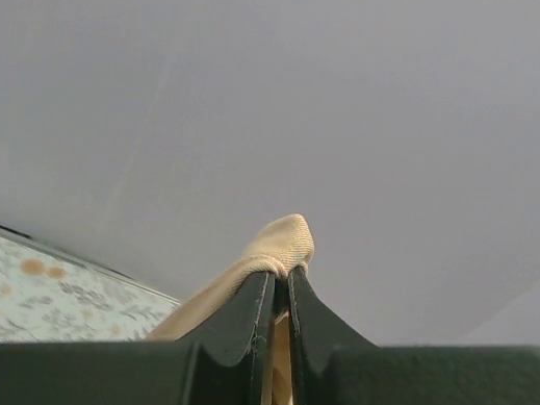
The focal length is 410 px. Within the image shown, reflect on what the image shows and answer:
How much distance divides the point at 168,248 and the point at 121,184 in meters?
0.16

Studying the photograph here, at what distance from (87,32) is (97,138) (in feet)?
0.55

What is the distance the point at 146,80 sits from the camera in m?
0.64

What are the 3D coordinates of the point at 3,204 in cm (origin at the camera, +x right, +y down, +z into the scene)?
(-49.8, 0.4, 77.3)

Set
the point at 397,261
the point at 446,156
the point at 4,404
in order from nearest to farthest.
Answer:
1. the point at 4,404
2. the point at 446,156
3. the point at 397,261

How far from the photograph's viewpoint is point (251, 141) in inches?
27.05

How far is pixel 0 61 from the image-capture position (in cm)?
62.3

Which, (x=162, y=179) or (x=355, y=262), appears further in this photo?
(x=355, y=262)

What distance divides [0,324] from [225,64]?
0.54 m

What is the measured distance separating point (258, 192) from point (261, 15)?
28.9 cm

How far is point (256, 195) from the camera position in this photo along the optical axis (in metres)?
0.74

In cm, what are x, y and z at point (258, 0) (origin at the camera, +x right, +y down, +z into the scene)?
(-1.5, -27.7, 57.4)

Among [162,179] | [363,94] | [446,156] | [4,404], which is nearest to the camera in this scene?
[4,404]

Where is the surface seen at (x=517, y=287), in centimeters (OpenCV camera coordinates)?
(52.7, 18.1, 83.6)

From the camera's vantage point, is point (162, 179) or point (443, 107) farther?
point (162, 179)

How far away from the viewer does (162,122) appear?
674 millimetres

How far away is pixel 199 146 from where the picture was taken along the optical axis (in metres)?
0.70

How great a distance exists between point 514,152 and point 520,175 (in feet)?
0.16

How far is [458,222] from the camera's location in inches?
29.73

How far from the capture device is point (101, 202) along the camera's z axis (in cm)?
76.6

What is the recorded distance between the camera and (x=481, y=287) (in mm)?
840

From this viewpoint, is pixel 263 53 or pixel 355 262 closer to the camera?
pixel 263 53

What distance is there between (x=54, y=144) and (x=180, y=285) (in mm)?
366
